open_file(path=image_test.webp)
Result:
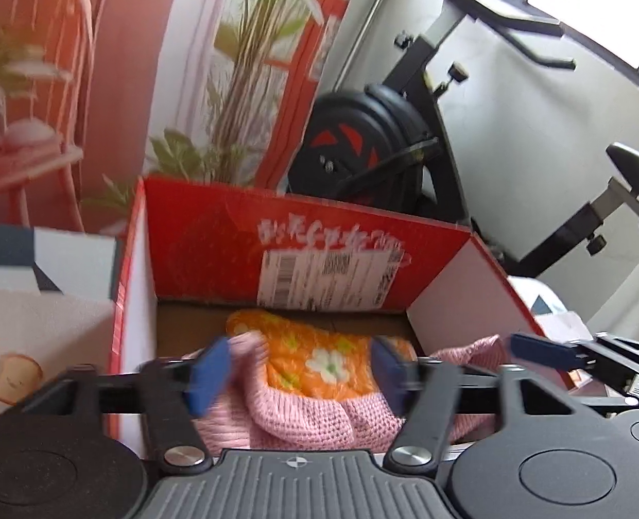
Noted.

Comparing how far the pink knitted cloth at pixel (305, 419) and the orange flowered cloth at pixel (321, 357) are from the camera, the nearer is the pink knitted cloth.
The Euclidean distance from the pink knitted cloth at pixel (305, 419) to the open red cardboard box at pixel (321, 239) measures 0.16 m.
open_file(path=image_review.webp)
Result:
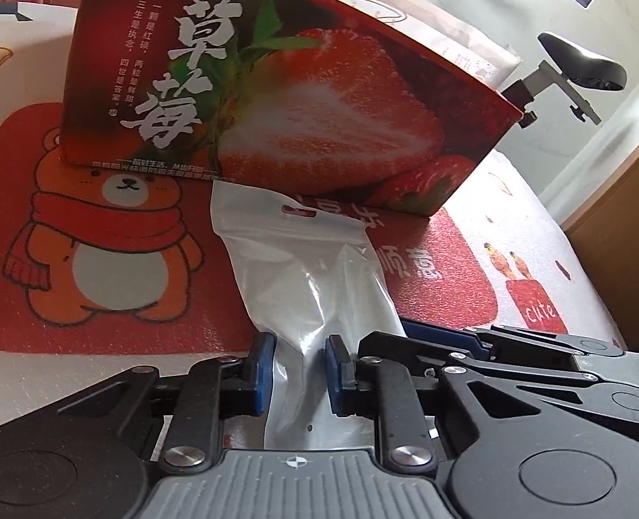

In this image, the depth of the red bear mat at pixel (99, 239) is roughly 0.17 m.
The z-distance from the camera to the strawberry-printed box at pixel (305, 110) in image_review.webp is 0.20 m.
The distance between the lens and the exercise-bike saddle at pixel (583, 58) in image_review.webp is 0.62 m.
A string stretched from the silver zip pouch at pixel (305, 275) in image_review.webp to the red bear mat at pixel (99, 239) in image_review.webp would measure 0.11 m.
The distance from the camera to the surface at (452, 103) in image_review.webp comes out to 0.23 m.
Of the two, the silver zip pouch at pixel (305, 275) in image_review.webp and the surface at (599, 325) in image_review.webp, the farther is the surface at (599, 325) in image_review.webp.
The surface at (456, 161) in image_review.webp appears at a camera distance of 0.29 m.
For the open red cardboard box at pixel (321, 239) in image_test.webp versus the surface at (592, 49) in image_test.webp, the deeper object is the surface at (592, 49) in image_test.webp.
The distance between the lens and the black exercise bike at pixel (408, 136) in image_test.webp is 0.95 m.
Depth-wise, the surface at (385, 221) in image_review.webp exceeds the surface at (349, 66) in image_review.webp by 0.11 m.
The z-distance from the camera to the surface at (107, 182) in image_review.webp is 0.19 m.
